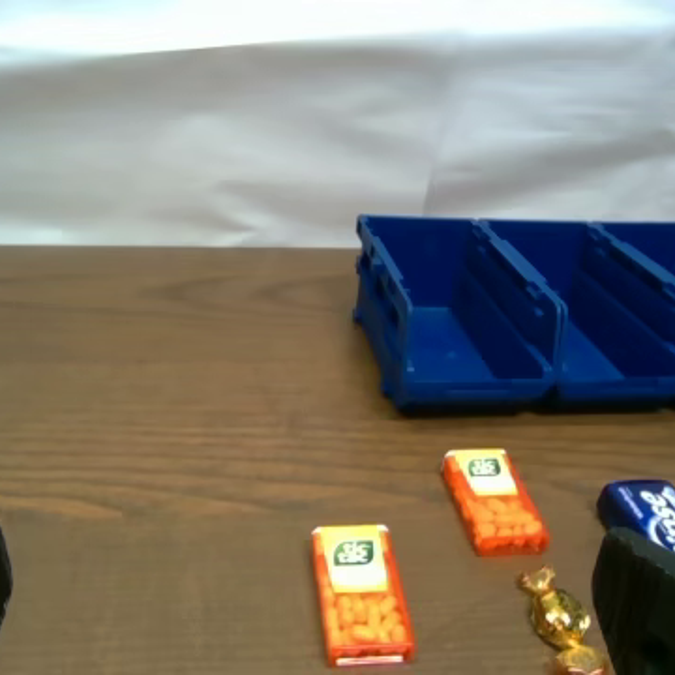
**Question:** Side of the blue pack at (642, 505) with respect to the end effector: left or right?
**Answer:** Right

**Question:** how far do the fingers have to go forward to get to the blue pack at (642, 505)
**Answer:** 179 mm

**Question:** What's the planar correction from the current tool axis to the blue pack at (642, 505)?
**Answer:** 170 mm to the right and 140 mm down

